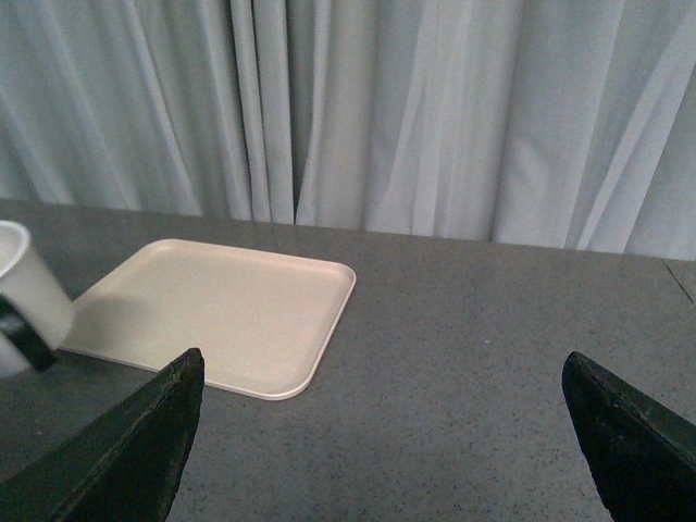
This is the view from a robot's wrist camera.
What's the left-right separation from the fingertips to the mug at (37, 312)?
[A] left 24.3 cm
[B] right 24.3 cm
A

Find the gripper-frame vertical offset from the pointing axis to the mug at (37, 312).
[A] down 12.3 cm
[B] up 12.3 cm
A

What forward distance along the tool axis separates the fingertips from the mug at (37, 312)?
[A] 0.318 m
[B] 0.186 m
B

